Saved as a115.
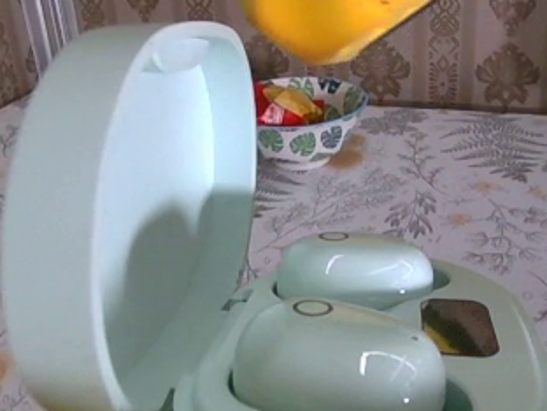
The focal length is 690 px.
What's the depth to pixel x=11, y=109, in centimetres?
~78.0cm
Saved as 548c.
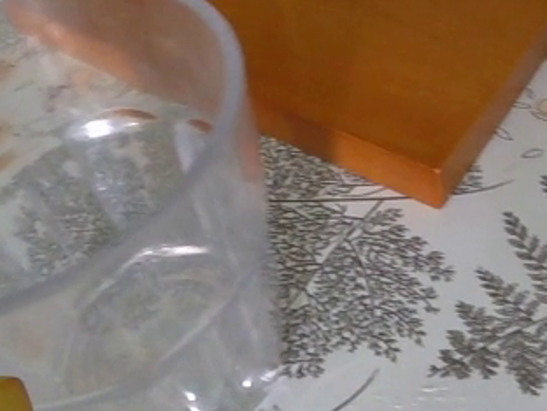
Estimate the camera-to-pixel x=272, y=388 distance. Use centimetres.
~17.9cm
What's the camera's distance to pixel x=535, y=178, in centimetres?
~20.0cm
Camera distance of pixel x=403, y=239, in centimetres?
~19.7cm
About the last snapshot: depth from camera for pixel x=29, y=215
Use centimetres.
~17.5cm
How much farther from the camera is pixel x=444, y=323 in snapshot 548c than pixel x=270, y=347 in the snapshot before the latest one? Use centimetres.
11.2cm
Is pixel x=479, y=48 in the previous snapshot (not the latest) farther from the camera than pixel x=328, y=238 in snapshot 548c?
yes
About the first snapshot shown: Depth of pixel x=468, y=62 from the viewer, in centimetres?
~71.6cm
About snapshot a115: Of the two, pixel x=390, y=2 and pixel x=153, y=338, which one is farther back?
pixel x=390, y=2
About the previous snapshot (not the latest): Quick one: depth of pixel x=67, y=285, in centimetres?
~5.5cm
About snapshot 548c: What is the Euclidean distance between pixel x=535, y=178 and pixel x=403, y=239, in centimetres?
~4.5cm
